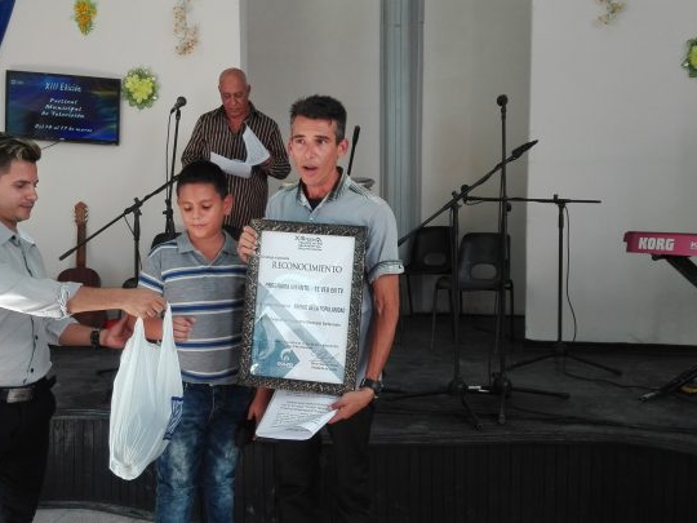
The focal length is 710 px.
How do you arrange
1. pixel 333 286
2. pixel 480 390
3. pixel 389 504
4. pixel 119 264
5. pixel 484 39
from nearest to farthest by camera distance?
1. pixel 333 286
2. pixel 389 504
3. pixel 480 390
4. pixel 119 264
5. pixel 484 39

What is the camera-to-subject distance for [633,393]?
3.88 metres

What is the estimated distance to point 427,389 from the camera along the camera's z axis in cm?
393

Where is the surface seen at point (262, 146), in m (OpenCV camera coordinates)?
(-0.47, -0.62, 3.85)

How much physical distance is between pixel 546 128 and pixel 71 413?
3.65m

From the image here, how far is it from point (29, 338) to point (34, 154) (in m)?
0.55

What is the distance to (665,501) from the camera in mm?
2953

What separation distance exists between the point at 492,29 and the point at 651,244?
3411mm

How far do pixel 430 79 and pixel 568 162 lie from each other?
1922 millimetres

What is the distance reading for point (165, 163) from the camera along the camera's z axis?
5.15 m

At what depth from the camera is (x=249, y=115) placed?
4.29m

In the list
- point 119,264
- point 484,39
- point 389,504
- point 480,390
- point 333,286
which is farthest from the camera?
point 484,39

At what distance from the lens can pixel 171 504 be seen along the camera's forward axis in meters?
2.15

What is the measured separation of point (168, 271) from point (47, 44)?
3.96 meters

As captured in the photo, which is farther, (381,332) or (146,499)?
(146,499)

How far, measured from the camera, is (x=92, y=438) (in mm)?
3316

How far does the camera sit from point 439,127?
653 cm

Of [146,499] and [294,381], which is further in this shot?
[146,499]

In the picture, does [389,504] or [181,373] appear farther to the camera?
[389,504]

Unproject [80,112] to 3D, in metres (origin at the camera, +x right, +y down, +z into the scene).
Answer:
(-2.00, -1.11, 5.26)

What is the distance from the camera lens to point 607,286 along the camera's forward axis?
16.8 feet

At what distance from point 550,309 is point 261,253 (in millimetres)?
3604

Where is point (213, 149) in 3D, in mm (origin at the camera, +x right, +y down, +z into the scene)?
(-810, -674, 4244)
